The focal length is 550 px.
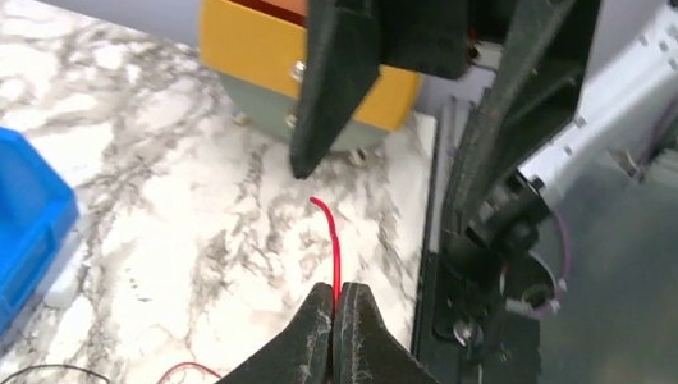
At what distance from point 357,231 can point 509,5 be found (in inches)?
16.77

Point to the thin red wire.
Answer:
(337, 261)

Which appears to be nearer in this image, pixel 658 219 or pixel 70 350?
pixel 70 350

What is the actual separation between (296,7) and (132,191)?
0.823ft

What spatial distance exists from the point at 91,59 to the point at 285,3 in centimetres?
30.9

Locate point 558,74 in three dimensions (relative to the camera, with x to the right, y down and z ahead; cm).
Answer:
(7.9, -4.2, 19.8)

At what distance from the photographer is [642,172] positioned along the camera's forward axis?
0.784 meters

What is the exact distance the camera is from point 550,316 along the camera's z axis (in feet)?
1.896

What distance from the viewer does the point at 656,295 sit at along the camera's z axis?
0.631 meters

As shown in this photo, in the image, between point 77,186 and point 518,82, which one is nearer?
point 518,82

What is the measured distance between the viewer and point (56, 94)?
2.177 ft

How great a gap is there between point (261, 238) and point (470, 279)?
22.1 centimetres

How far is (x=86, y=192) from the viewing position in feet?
1.882

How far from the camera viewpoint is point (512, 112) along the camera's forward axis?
0.599ft

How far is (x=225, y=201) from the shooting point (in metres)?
0.603

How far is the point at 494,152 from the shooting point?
0.601ft

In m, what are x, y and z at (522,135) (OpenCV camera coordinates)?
(0.068, -0.021, 0.203)

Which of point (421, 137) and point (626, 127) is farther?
point (421, 137)
